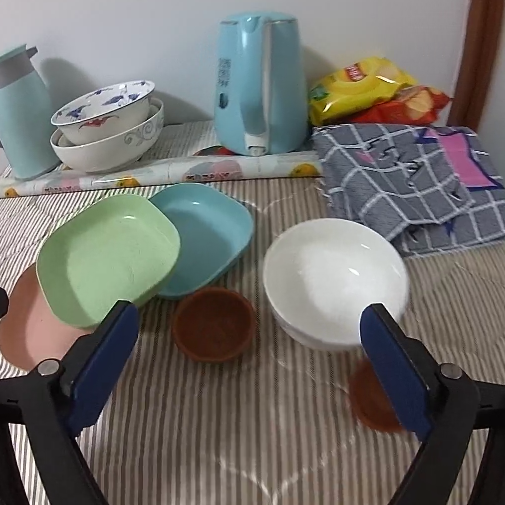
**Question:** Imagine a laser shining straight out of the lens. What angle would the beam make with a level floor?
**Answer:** 52 degrees.

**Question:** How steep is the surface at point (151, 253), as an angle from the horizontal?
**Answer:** 25 degrees.

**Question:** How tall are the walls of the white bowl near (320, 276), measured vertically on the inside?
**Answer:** 4.5 cm.

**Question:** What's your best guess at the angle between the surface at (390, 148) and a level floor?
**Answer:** 39 degrees.

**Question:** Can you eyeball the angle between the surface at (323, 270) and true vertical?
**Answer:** 57 degrees.

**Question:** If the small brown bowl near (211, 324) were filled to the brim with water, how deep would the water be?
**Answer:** 2.1 cm.

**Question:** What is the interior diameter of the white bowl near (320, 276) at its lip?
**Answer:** 11.3 cm.

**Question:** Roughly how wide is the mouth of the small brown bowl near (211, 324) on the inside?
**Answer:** 6.2 cm.

